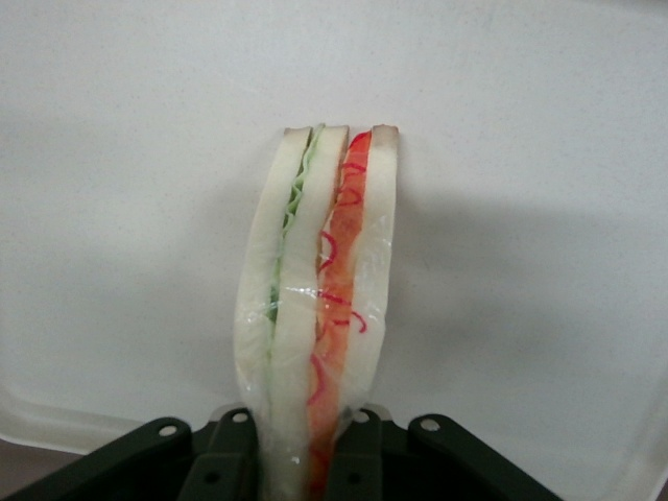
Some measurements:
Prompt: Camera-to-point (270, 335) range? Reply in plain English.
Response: Seen from the camera, point (270, 335) lies at a depth of 11.2cm.

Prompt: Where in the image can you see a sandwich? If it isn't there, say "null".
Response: (318, 302)

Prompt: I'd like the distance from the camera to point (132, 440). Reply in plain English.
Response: The depth of point (132, 440) is 10.5cm.

